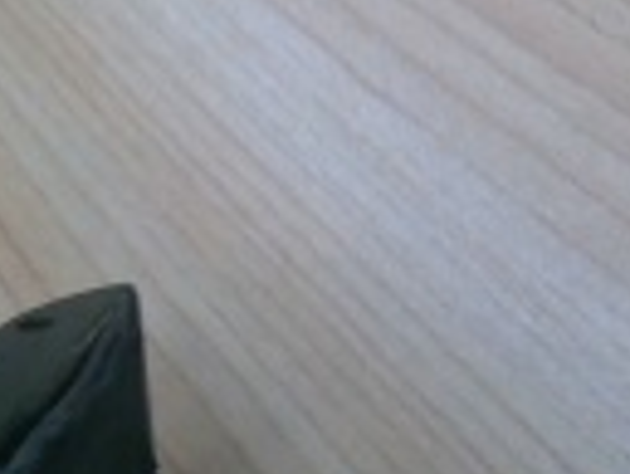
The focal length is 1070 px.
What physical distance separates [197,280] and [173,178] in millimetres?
13

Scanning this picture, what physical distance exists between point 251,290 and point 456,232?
2.3 centimetres

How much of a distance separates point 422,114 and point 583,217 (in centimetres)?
2.3

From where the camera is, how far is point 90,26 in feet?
0.44

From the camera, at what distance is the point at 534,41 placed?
12.8 cm

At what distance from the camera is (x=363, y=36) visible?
0.13 m

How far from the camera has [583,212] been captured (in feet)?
0.39

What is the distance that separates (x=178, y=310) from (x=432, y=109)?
3.7 centimetres

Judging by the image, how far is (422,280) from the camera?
0.12 m

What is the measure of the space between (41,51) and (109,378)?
62 mm

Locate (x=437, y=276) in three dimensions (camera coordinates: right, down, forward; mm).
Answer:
(14, 4, 116)

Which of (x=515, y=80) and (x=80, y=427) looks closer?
(x=80, y=427)

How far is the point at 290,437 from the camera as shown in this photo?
0.11m

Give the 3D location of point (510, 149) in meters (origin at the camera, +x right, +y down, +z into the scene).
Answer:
(0.023, -0.010, 0.121)

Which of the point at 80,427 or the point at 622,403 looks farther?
the point at 622,403

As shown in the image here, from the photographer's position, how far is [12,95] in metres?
0.13

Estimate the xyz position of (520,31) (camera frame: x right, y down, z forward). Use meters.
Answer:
(0.025, -0.025, 0.129)

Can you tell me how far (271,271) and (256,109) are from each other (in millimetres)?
21

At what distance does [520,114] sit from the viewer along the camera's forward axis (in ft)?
0.41

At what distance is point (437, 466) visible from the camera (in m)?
0.11
